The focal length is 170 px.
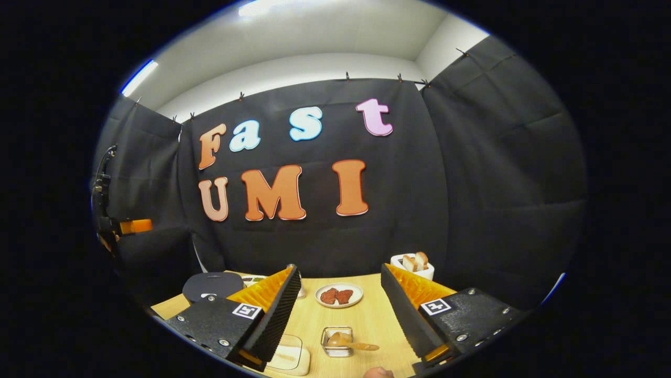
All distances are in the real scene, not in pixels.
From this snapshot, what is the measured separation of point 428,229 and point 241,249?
3.544ft

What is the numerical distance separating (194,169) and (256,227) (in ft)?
2.231

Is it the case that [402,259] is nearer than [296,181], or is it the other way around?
[402,259]

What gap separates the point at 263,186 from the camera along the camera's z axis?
809 mm

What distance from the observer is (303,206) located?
0.816 m

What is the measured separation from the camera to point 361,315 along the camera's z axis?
42.1cm

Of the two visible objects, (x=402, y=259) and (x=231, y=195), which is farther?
(x=231, y=195)

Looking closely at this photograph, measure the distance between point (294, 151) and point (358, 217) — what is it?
49.7 centimetres

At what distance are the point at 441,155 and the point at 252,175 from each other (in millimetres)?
1042

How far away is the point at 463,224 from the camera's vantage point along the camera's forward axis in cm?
66.7

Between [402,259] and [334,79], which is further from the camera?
[334,79]

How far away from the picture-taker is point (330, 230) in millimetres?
819

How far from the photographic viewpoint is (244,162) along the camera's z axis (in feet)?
2.708

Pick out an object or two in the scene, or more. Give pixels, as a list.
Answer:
- small clear chopstick holder (329,350)
- pale shallow box (288,357)
- wooden spoon (349,344)
- cooker (212,286)

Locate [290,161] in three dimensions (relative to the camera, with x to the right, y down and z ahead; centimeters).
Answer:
(-24.0, -17.5, 81.8)

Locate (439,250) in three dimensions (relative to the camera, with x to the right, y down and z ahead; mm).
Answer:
(570, 371, 775)

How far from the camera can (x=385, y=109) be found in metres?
0.837

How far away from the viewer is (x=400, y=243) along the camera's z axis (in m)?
0.832
